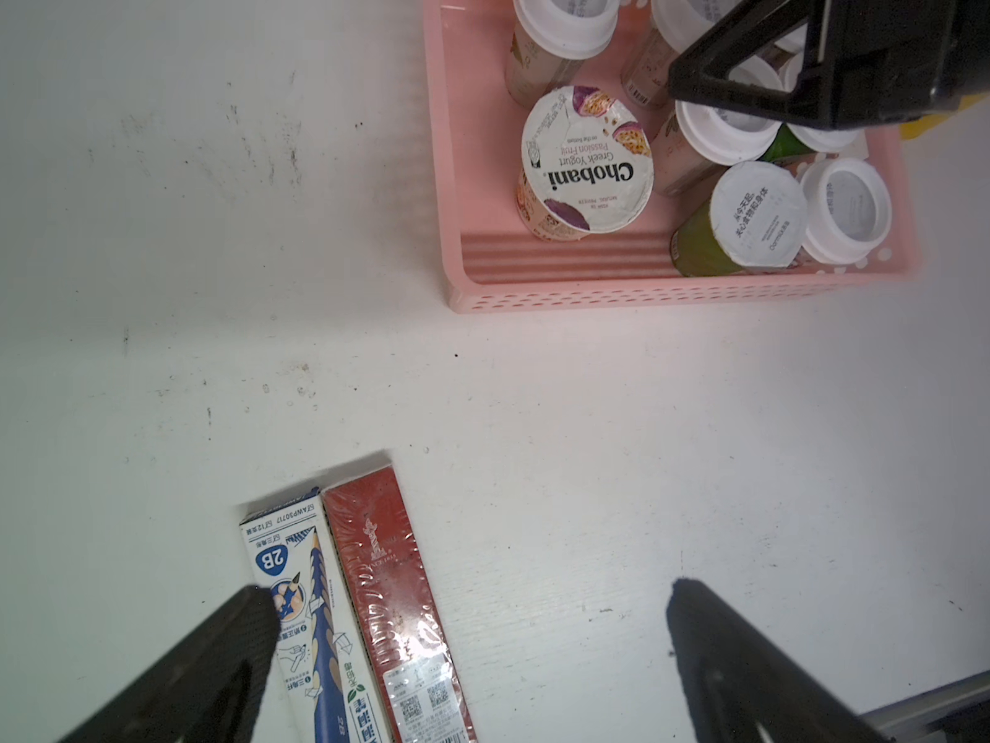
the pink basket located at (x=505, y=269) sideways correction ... Right 0.022 m
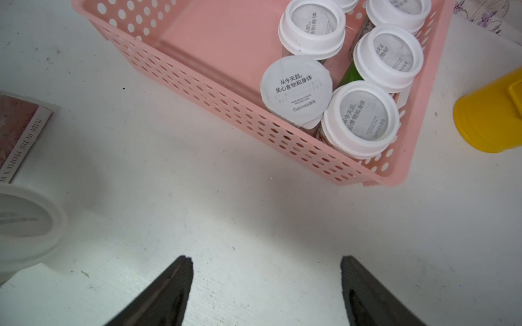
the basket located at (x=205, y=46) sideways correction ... Left 0.085 m
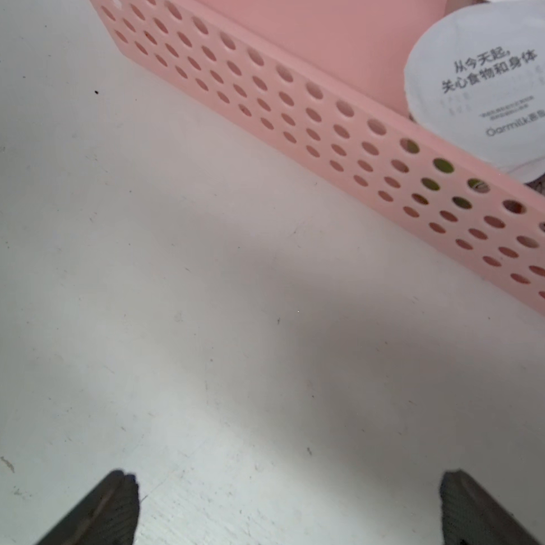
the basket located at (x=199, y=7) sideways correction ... Left 0.034 m
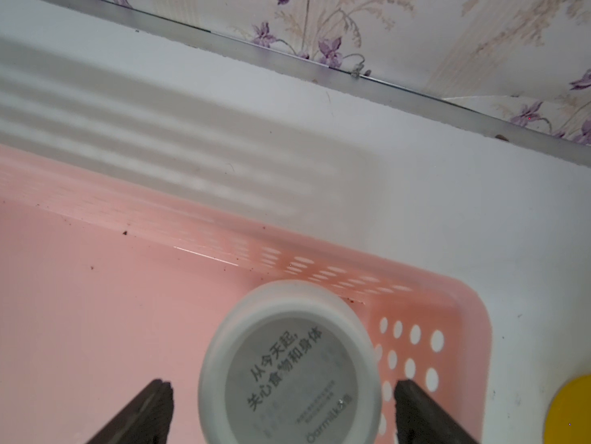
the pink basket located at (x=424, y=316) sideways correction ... Right 0.067 m
